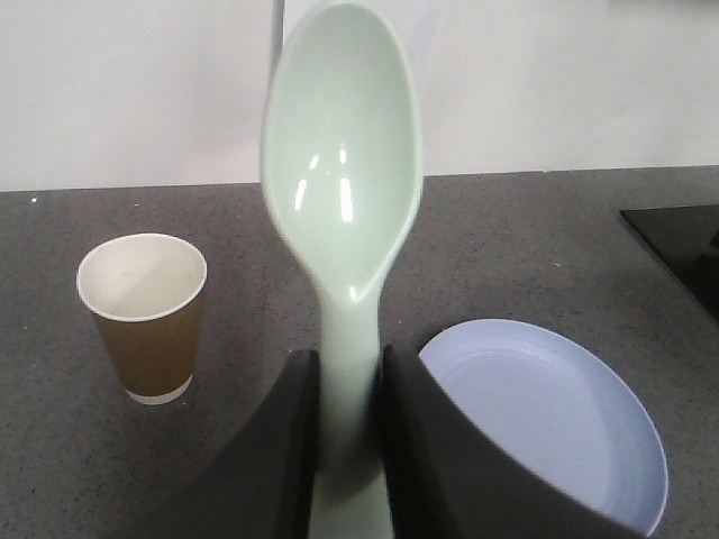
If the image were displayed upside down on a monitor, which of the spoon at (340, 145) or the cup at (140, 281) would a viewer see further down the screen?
the spoon

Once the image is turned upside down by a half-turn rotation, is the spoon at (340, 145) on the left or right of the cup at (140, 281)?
left

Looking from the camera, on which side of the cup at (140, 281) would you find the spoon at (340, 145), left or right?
right

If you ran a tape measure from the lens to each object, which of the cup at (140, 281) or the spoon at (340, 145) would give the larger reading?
the cup

